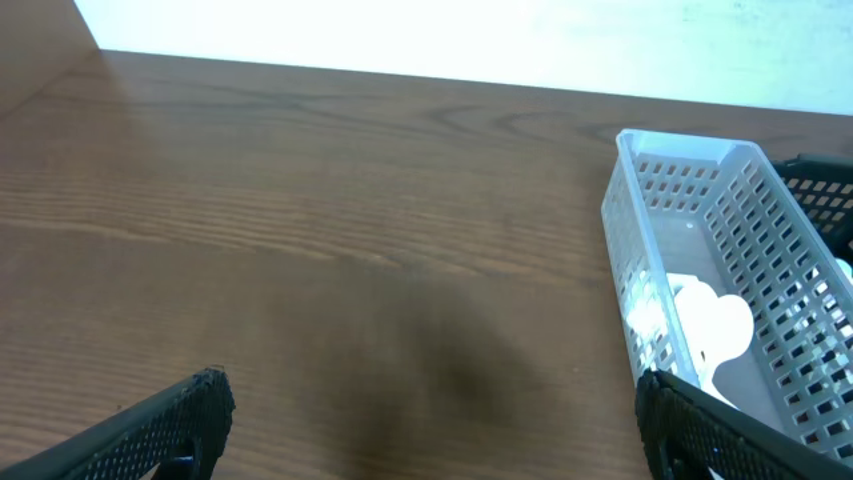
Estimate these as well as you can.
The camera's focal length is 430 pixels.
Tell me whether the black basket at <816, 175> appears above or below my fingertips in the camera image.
The black basket at <816, 175> appears above the fingertips in the camera image.

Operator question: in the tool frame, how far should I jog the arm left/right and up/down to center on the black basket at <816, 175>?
To line the gripper up with the black basket at <816, 175> in its own frame, it should move 33.7 cm right and 4.0 cm down.

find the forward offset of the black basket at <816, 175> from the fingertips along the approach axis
In the gripper's forward direction, the gap from the tips to the black basket at <816, 175> measures 29.1 cm.

